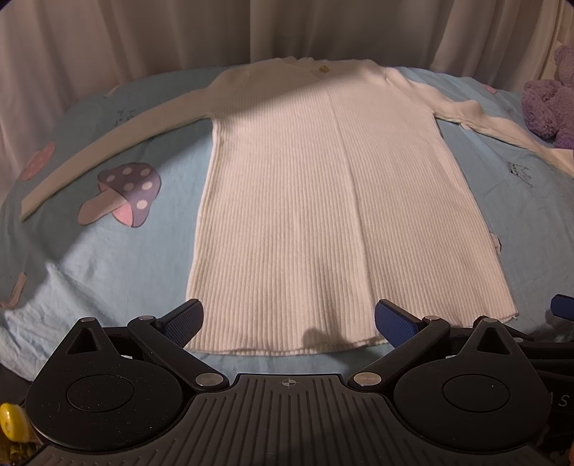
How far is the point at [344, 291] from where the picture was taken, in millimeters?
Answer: 228 millimeters.
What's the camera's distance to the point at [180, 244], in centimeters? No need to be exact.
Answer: 27 centimeters.
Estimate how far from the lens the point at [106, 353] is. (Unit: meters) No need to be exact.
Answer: 0.06 meters.
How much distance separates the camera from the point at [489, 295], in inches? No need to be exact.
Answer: 8 inches.
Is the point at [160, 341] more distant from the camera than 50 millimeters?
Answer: Yes.
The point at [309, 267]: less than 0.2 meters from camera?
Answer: No.
